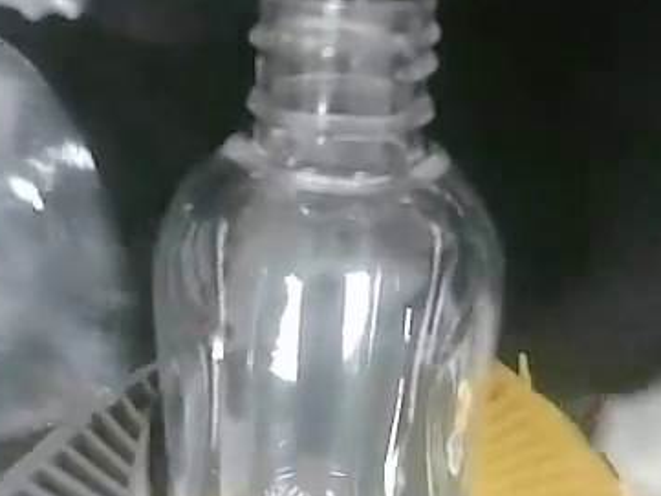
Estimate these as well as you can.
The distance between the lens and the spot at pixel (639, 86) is 128 millimeters.
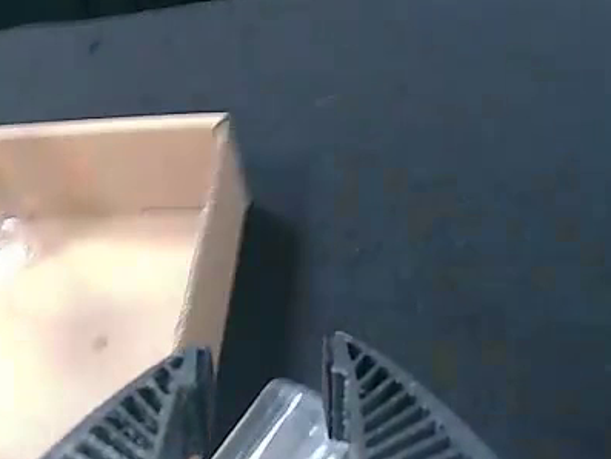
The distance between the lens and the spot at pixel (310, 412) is 231 millimeters.
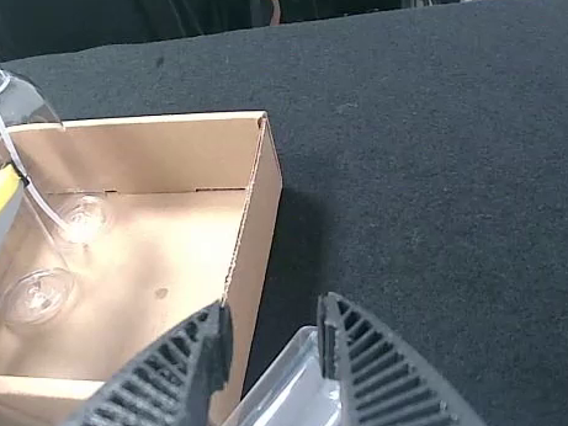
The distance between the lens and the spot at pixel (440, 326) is 232 millimeters.
